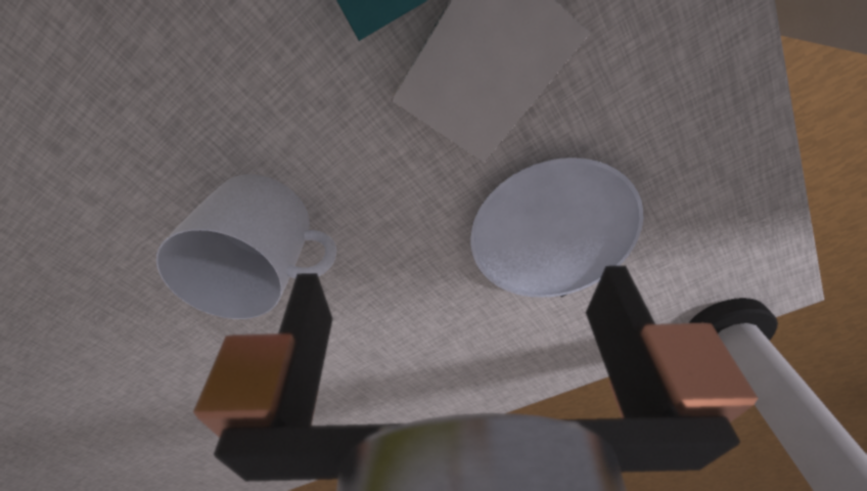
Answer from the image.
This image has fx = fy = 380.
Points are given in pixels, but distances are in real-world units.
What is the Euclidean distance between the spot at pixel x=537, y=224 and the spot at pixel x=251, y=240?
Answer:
251 millimeters
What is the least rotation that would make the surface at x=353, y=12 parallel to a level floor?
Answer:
1°
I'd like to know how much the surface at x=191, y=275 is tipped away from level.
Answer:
90°
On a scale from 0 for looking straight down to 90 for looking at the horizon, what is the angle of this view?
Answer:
37°
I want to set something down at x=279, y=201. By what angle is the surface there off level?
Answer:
88°
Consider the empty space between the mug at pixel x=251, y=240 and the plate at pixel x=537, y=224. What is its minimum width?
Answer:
125 millimeters
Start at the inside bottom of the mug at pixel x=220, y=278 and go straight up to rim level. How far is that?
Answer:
83 millimeters
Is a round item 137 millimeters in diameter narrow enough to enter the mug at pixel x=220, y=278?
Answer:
No
